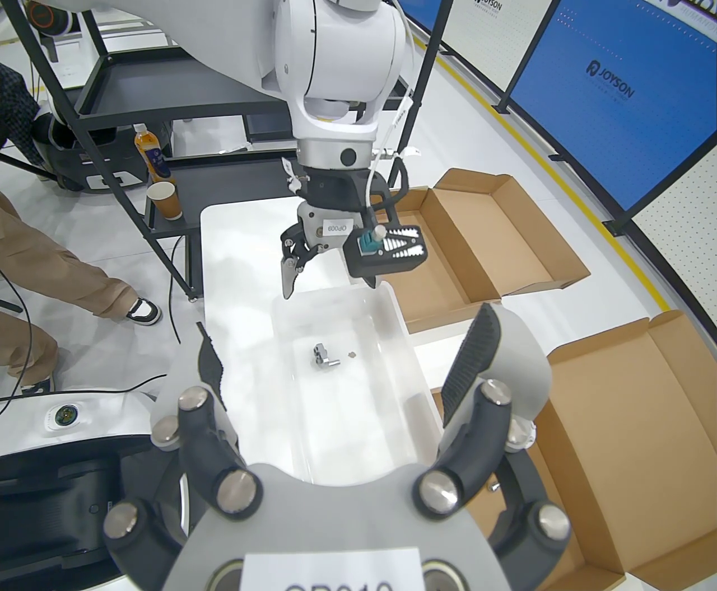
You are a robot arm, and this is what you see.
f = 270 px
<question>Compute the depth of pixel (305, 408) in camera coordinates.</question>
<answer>approx. 41.7 cm</answer>
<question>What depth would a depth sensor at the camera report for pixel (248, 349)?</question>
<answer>approx. 44.5 cm</answer>
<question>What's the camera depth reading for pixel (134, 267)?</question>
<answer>approx. 109.5 cm</answer>
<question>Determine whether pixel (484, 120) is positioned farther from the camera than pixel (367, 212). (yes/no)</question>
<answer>yes</answer>
